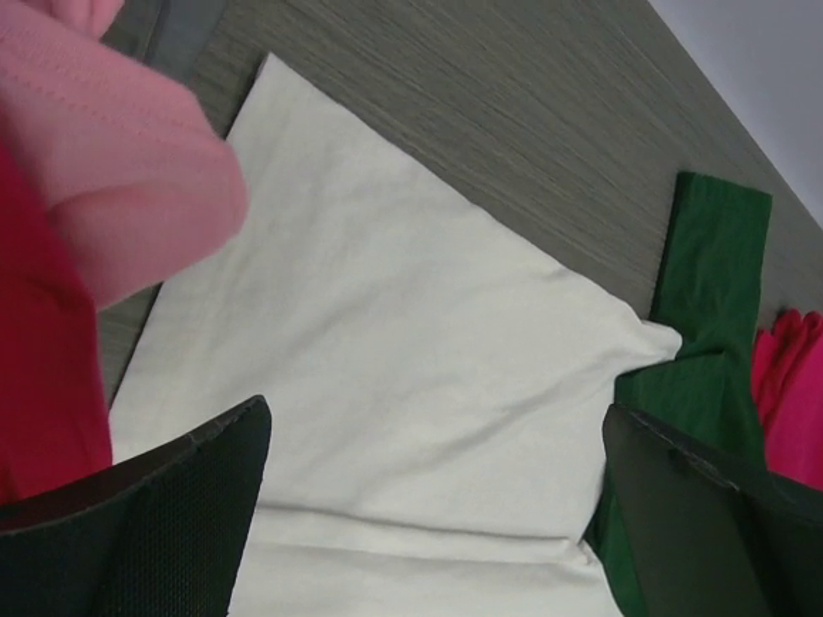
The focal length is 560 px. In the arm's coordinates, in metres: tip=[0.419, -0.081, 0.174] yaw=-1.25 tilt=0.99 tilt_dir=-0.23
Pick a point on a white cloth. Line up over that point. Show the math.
White cloth: pixel (435, 366)
Spot straight below the gripper: (239, 360)
Error right in the picture ≈ 0.120 m
Error up in the picture ≈ -0.011 m
Picture right, in the arm's axes = (cos(yaw), sin(yaw)) = (cos(-1.25), sin(-1.25)) = (0.315, -0.949)
Picture up, in the arm's axes = (-sin(yaw), cos(yaw)) = (0.949, 0.315)
Move = error right * picture right + error up * picture up = 0.120 * (0.315, -0.949) + (-0.011) * (0.949, 0.315) = (0.027, -0.117) m
New position = tip + move = (0.419, -0.081) + (0.027, -0.117) = (0.446, -0.198) m
Length of the move = sqrt(0.027^2 + (-0.117)^2) = 0.120 m
Already lined up (within 0.02 m)? 0.120 >= 0.02, so no
